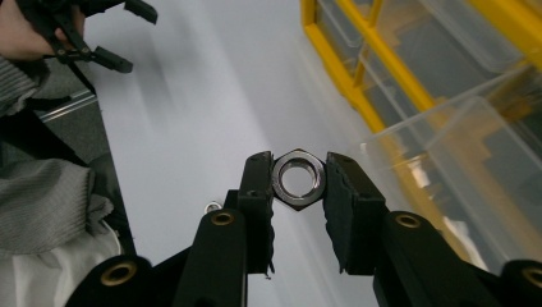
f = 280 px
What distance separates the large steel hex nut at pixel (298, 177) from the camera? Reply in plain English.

From the viewpoint of this photo, the large steel hex nut at pixel (298, 177) is 336 millimetres away.

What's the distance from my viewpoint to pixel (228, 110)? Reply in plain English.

Pixel (228, 110) is at a depth of 388 millimetres.

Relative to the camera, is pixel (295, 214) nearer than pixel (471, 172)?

Nope

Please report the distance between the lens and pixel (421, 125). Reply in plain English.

The camera sees pixel (421, 125) at a depth of 152 millimetres.

